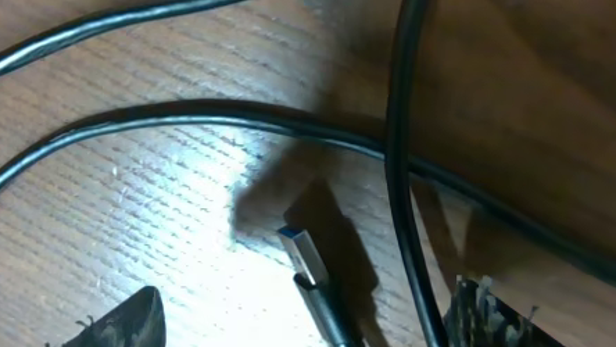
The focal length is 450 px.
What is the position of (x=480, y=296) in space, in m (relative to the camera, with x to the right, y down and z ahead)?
(0.033, 0.023, 0.086)

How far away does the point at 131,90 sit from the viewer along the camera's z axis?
0.110m

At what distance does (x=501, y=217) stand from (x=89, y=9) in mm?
107

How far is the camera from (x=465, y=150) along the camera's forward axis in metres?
0.099

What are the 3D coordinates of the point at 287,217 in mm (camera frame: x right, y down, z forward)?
(-5, 11, 112)

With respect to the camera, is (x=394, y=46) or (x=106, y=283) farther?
(x=106, y=283)

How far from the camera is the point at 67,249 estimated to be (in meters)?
0.128

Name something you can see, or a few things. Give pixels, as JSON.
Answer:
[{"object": "black cables", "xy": [190, 118]}]

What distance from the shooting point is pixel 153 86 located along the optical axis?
10.9 cm

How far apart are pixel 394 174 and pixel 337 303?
0.115 ft

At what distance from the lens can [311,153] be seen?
10.6 cm

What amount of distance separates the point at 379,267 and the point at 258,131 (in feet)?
0.145

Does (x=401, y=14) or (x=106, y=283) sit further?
(x=106, y=283)

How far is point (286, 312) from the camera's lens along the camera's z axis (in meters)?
0.120

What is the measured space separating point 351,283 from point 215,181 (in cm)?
4.3

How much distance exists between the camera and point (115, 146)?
11.6 centimetres

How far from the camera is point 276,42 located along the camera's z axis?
100 millimetres
